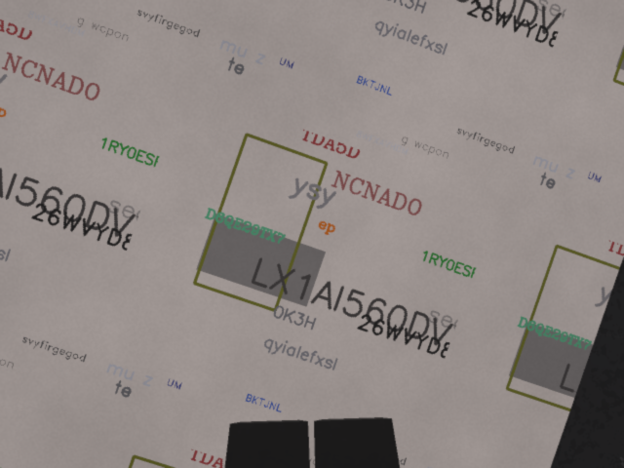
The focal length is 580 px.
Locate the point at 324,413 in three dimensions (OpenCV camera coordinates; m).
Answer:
(0.004, 0.053, 0.172)

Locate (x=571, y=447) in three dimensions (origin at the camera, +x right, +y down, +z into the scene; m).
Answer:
(0.080, 0.065, 0.178)

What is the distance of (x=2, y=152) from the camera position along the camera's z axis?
164 mm

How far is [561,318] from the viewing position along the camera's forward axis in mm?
176

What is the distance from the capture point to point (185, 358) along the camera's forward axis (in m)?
0.169

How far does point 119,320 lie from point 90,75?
2.78 inches

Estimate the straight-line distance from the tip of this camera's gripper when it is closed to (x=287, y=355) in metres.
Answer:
0.069

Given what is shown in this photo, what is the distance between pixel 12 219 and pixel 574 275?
6.56 inches

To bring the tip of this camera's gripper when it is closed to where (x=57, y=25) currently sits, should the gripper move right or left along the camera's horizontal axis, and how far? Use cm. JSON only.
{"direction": "left", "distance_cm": 7.2}

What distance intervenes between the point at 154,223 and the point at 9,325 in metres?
0.050

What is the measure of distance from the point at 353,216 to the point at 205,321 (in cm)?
5.3

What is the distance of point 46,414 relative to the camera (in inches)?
6.55

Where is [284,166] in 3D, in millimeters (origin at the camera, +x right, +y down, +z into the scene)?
(-8, -20, 170)

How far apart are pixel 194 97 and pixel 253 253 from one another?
4.8 cm

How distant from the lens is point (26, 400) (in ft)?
0.544

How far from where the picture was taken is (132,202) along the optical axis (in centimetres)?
16.7

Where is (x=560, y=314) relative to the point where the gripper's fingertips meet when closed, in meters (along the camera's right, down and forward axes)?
(0.076, -0.013, 0.074)

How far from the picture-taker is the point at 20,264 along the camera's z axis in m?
0.165

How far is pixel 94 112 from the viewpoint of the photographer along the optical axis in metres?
0.166

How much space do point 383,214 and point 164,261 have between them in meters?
0.066

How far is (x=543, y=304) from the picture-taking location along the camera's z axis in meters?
0.176
